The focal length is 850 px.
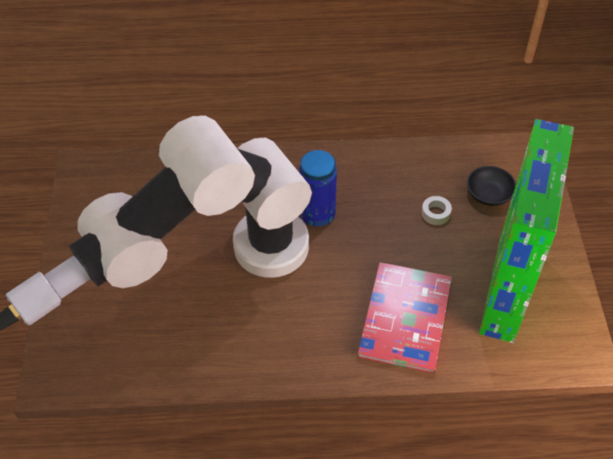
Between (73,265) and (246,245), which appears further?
(246,245)

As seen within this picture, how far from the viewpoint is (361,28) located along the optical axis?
2.858m

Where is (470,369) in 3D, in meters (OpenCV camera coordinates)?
(0.260, 0.223, 1.353)

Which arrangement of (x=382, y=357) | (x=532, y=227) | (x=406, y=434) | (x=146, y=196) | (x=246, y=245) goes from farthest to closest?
(x=406, y=434) → (x=246, y=245) → (x=382, y=357) → (x=146, y=196) → (x=532, y=227)

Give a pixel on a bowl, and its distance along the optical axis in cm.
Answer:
(491,185), 157.4 cm

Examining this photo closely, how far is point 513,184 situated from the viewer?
1.552 meters

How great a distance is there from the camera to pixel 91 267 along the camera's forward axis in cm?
125.4

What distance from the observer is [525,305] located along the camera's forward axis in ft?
4.231

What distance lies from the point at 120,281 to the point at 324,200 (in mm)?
380

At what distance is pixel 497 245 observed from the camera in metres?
1.498

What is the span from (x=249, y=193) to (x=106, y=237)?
8.69 inches

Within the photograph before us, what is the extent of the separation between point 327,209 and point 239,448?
0.762 m

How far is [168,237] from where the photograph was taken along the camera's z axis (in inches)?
59.60

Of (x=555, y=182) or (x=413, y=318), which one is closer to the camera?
(x=555, y=182)

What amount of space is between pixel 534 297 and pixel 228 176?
0.578m

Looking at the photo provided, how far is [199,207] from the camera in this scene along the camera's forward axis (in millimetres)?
1213

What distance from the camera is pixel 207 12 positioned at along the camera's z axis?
291.4 centimetres

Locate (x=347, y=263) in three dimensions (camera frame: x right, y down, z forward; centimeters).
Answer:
(7.1, 5.9, 147.7)
